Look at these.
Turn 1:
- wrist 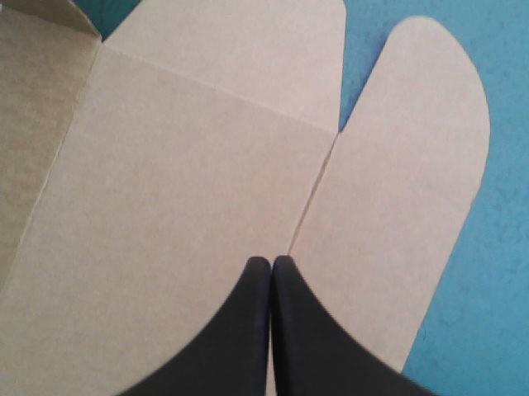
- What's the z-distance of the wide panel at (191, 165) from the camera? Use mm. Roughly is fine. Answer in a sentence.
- The range from the camera to the wide panel at (191, 165) is 300 millimetres.
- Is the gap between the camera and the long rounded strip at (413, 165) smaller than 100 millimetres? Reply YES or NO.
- NO.
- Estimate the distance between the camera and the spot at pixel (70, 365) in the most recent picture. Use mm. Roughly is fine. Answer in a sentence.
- The distance from the camera to the spot at pixel (70, 365) in the most recent picture is 301 millimetres.
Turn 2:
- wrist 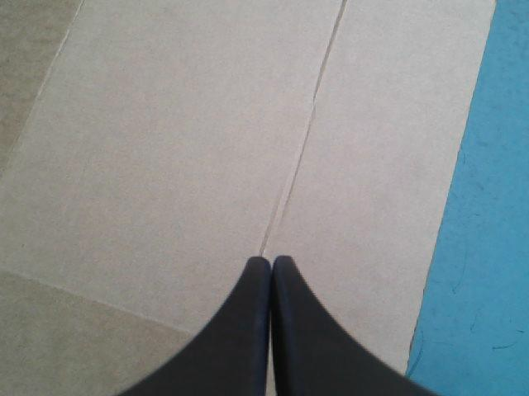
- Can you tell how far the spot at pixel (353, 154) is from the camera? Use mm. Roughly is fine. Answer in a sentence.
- Seen from the camera, the spot at pixel (353, 154) lies at a depth of 275 millimetres.
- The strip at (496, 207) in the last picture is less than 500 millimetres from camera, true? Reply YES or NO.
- YES.
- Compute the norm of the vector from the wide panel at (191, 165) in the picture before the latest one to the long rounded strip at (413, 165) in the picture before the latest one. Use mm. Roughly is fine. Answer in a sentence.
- A string stretched from the wide panel at (191, 165) in the picture before the latest one to the long rounded strip at (413, 165) in the picture before the latest one would measure 159 millimetres.
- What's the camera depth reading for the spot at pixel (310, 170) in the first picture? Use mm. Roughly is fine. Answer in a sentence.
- The z-distance from the camera to the spot at pixel (310, 170) in the first picture is 294 millimetres.
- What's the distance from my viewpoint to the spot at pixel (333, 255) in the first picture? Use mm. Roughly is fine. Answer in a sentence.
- The range from the camera to the spot at pixel (333, 255) in the first picture is 290 millimetres.
